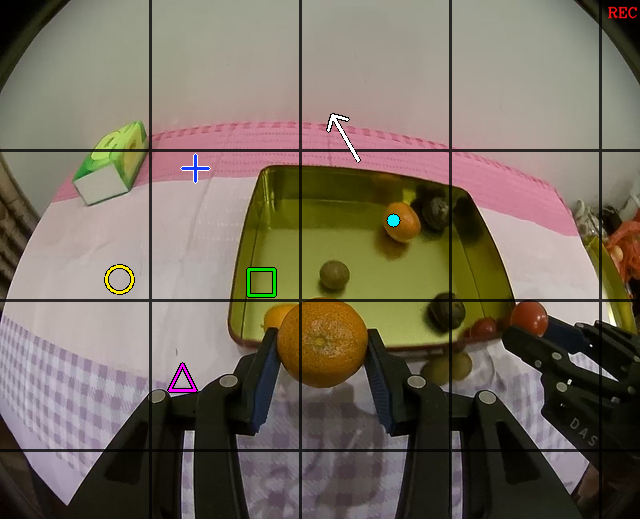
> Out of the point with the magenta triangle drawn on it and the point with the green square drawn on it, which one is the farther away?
the point with the green square drawn on it
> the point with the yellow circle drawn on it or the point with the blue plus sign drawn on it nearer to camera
the point with the yellow circle drawn on it
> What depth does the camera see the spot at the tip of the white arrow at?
around 0.357 m
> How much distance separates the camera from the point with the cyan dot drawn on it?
around 0.229 m
